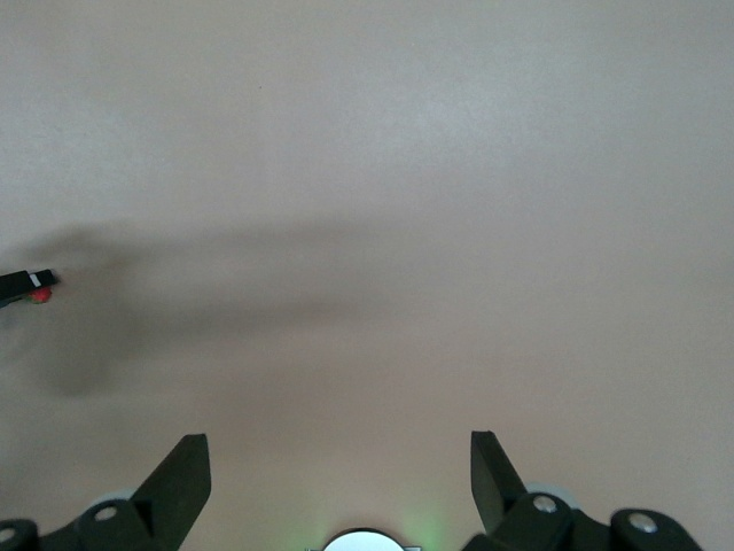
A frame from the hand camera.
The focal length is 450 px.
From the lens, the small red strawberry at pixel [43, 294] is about 608 millimetres away.
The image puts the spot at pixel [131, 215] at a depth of 589 millimetres.
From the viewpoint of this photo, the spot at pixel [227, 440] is 672 millimetres away.
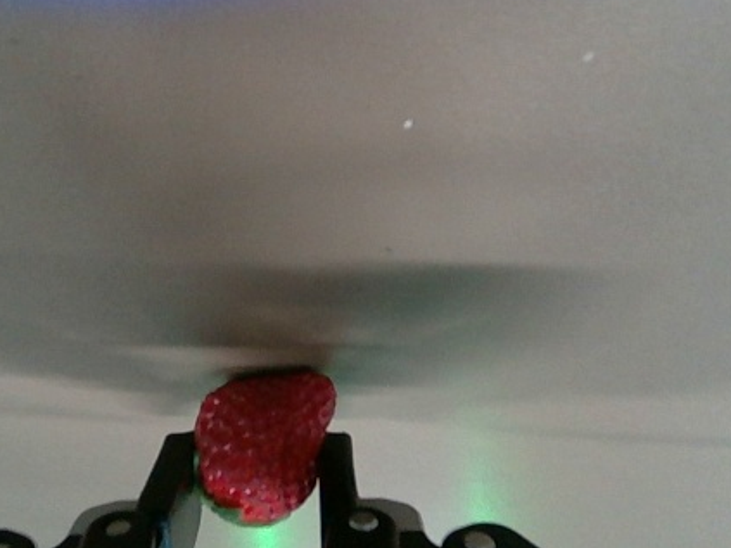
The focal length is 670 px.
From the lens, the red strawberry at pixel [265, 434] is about 142 millimetres away.
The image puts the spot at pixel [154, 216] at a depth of 103 millimetres.
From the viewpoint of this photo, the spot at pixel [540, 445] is 193 millimetres away.
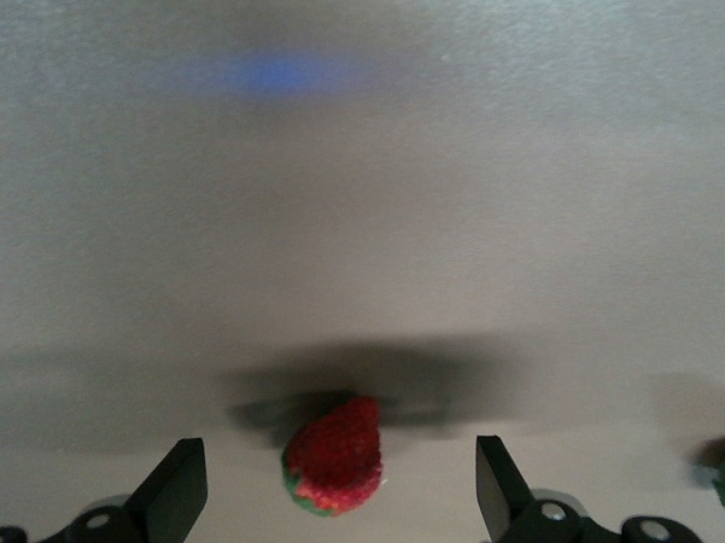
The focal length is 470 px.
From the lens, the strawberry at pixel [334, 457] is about 144 millimetres away.
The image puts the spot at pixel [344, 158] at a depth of 121 millimetres.
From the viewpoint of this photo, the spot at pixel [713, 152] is 122 millimetres away.
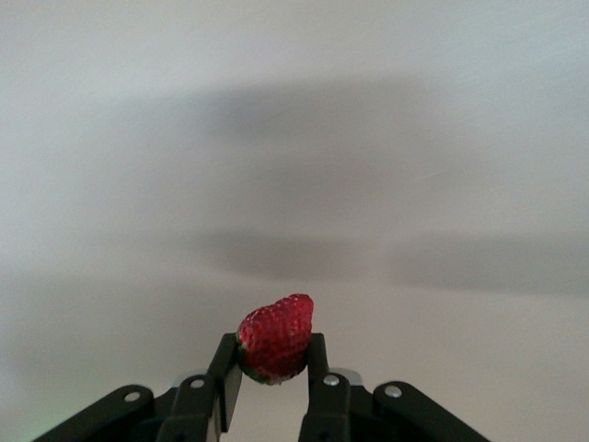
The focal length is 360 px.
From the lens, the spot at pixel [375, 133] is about 214 millimetres away.
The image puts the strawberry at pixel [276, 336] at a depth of 141 millimetres.
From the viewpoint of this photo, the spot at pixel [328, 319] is 271 millimetres away.
